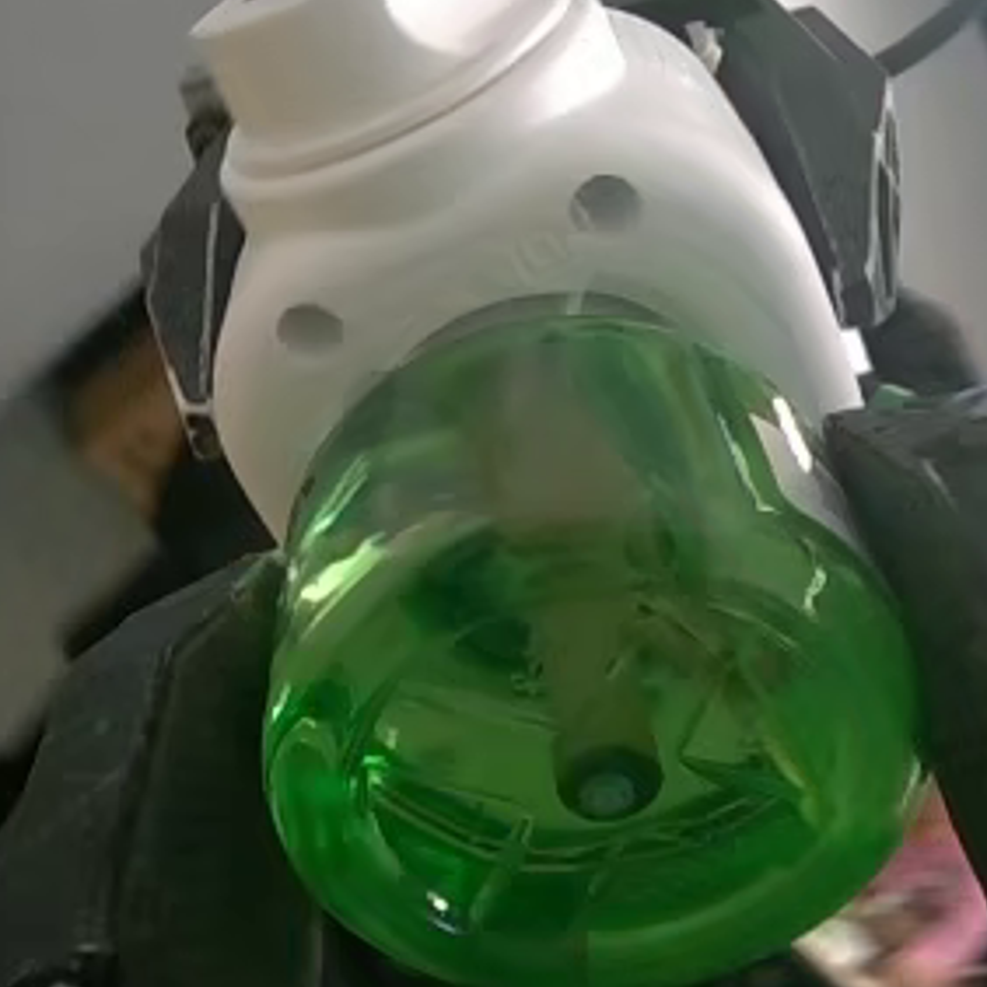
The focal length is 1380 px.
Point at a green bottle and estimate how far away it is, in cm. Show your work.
Position in the image: (589, 670)
Endpoints: (283, 617), (915, 696)
Span in the image = √((915 - 283)² + (696 - 617)²) = 637 px
True span ≈ 3.9 cm
Distance = focal length × true span / span in the image = 1380 × 3.9 / 637 = 8.4 cm
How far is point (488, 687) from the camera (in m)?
0.084
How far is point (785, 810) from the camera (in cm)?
8.7
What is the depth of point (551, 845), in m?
0.089
